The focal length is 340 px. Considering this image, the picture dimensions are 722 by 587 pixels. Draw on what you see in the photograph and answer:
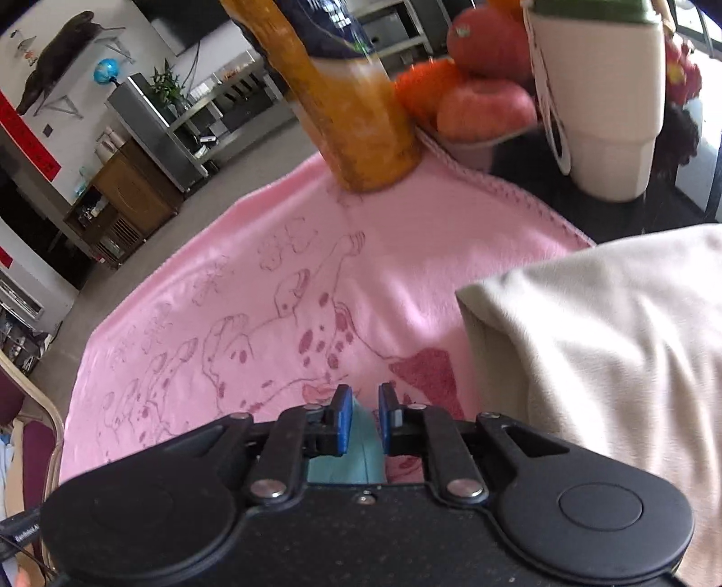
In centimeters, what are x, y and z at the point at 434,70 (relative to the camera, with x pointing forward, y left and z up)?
(24.8, -6.2, 22.3)

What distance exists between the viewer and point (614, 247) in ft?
0.44

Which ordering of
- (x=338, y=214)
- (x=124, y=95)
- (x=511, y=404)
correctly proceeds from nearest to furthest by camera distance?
(x=511, y=404)
(x=338, y=214)
(x=124, y=95)

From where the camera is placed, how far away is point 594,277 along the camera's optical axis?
13.1 centimetres

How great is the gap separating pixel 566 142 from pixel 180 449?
0.865 ft

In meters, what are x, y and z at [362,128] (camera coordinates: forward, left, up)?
(0.248, 0.005, 0.151)

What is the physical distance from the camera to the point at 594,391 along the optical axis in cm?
10.1

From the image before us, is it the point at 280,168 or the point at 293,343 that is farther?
the point at 280,168

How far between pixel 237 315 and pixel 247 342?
0.127 feet

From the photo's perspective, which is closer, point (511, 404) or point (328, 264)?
point (511, 404)

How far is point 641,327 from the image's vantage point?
4.21 inches

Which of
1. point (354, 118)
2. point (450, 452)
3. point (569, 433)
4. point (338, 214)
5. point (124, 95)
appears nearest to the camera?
point (450, 452)

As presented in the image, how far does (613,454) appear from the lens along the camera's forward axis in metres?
0.09

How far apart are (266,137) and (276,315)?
2125 millimetres

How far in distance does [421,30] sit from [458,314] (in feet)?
6.91

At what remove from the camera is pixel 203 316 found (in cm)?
31.3

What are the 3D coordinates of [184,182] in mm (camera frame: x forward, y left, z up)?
(1919, 1249, 883)

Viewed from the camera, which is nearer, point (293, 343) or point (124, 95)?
point (293, 343)

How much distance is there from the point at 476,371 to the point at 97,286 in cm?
317.8

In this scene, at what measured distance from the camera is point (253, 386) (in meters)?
0.23

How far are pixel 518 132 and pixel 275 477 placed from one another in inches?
10.06

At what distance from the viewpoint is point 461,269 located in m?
0.20

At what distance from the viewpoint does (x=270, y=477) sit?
0.192 ft
